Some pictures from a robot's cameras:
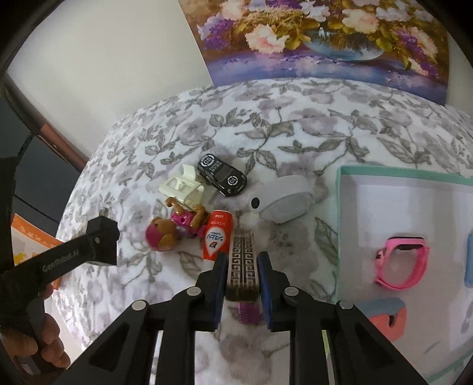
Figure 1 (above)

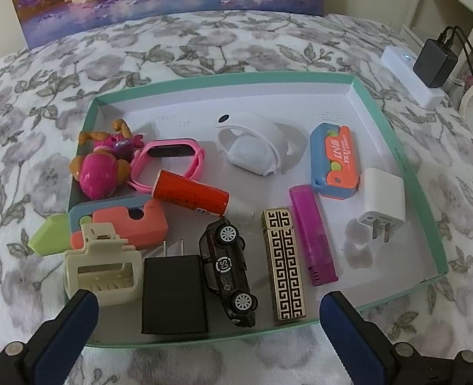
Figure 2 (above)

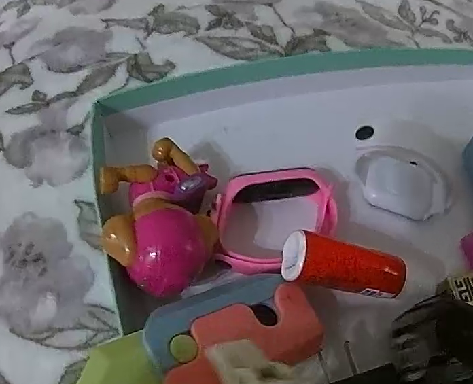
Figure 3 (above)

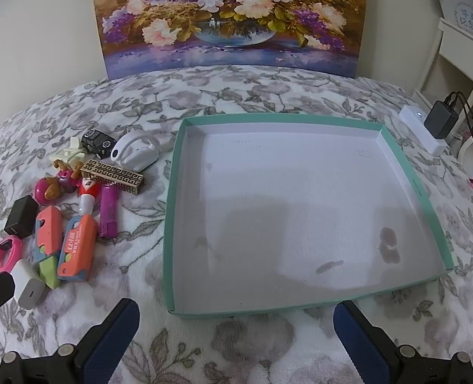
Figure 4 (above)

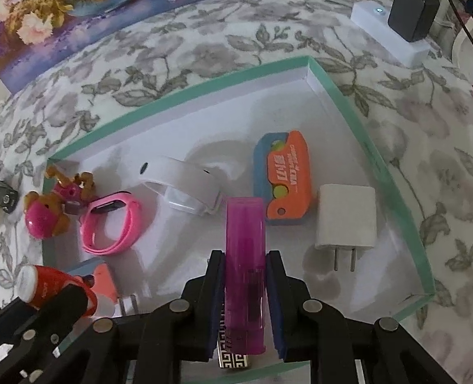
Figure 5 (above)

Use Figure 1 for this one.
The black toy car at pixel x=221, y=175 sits 209 mm from the camera.
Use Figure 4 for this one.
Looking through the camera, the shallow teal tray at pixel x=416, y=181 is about 237 mm away.
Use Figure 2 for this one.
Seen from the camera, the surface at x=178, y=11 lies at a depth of 397 mm.
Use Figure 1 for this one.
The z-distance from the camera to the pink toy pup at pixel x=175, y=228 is 193 mm.
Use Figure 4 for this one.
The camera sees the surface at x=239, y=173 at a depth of 265 mm.
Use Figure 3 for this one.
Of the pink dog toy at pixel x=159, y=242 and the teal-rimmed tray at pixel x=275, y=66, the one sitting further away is the teal-rimmed tray.
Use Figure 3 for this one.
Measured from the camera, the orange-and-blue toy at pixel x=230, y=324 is 150 mm away.
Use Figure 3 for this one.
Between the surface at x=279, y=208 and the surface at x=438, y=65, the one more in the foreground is the surface at x=279, y=208.
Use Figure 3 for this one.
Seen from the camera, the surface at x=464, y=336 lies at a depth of 115 mm.
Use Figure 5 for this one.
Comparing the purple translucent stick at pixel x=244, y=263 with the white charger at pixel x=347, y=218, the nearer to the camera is the purple translucent stick.
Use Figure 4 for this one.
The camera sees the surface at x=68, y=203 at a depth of 250 mm.
